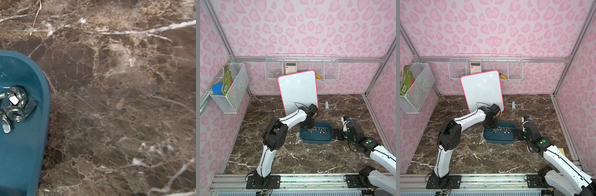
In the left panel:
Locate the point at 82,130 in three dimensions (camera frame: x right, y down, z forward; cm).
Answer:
(-1.8, 3.2, 23.8)

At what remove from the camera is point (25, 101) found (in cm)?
23.4

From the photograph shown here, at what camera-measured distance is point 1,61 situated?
19.6cm

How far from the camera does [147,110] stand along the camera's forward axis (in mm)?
248

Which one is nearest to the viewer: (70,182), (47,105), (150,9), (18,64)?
(47,105)

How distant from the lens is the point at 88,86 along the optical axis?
0.826 ft

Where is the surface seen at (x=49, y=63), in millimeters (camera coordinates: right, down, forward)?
(-60, -40, 258)

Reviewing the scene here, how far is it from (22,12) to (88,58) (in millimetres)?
116

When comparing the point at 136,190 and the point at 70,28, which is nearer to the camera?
the point at 136,190

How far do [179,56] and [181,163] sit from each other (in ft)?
0.337

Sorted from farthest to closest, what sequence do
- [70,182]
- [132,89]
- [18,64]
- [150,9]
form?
1. [150,9]
2. [132,89]
3. [70,182]
4. [18,64]

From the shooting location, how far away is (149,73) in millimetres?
259

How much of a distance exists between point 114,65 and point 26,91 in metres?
0.105

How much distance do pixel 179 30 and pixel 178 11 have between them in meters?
0.023

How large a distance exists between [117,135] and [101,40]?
106mm

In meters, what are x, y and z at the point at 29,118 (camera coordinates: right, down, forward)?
(-0.079, 0.022, 0.234)

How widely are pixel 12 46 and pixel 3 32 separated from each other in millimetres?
27

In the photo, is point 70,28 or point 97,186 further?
point 70,28

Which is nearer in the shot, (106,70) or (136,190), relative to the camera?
(136,190)

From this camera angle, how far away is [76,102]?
0.807ft

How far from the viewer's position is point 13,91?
235mm

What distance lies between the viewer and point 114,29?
10.73 inches

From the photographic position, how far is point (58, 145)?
23.2 centimetres
